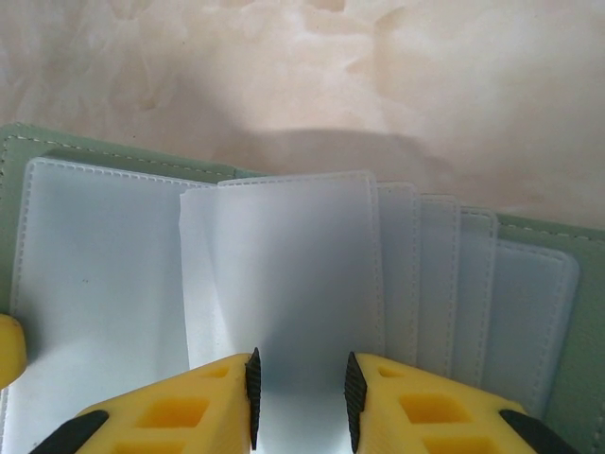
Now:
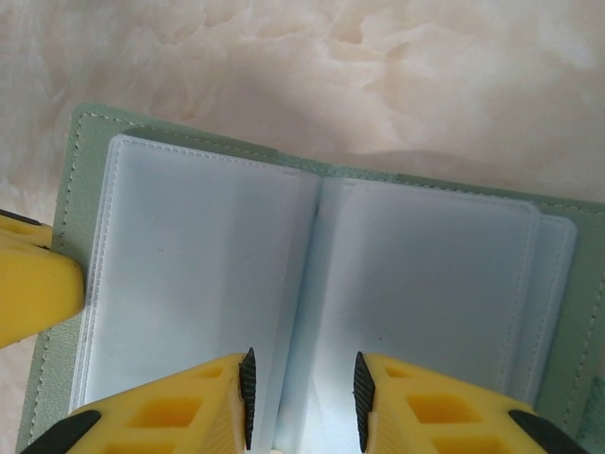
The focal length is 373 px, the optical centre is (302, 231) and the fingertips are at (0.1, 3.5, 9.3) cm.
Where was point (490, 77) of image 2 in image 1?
[510, 52]
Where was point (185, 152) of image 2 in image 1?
[110, 173]
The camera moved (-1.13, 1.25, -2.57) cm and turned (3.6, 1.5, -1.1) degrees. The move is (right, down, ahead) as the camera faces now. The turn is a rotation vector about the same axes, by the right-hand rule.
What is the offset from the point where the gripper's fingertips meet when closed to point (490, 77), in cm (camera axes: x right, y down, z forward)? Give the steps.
Same point in image 1: (510, 52)
Lens distortion: small
Corrected for the turn = (510, 52) rotated by (-3.6, -1.5, 1.1) degrees = (495, 86)
Disparity in y = 86 − 77 = 9 px, too small to triangulate
Estimated depth ≈ 10.9 cm
Right of the camera = (x − centre x) × depth ÷ focal length = (490 − 302) × 10.9 ÷ 373 = 5.5 cm
Down from the camera = (y − centre y) × depth ÷ focal length = (77 − 231) × 10.9 ÷ 373 = -4.5 cm
Offset = (right, down, depth) − fingertips = (5.5, -4.5, 10.9) − (0.1, 3.5, 9.3) = (5.4, -8.0, 1.6) cm
Would closing now pinch that exact spot? no
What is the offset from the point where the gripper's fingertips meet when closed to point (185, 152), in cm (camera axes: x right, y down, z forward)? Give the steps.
Same point in image 1: (110, 173)
Lens distortion: small
Corrected for the turn = (110, 173) rotated by (-3.6, -1.5, 1.1) degrees = (100, 192)
Disparity in x = 100 − 185 = -85 px
Pixels from centre = 100 − 302 = -202 px
Depth = (focal length × move right − pixels from centre × move ahead) ÷ disparity = (373 × (-1.13) − (-202) × (-2.57)) ÷ (-85) = (-421.49 − 519.14) ÷ (-85) = -940.63 ÷ (-85) = 11.1 cm
Right of the camera = (x − centre x) × depth ÷ focal length = (185 − 302) × 11.1 ÷ 373 = -3.5 cm
Down from the camera = (y − centre y) × depth ÷ focal length = (152 − 231) × 11.1 ÷ 373 = -2.4 cm
Offset = (right, down, depth) − fingertips = (-3.5, -2.4, 11.1) − (0.1, 3.5, 9.3) = (-3.6, -5.9, 1.8) cm
Would closing now pinch that exact spot? no
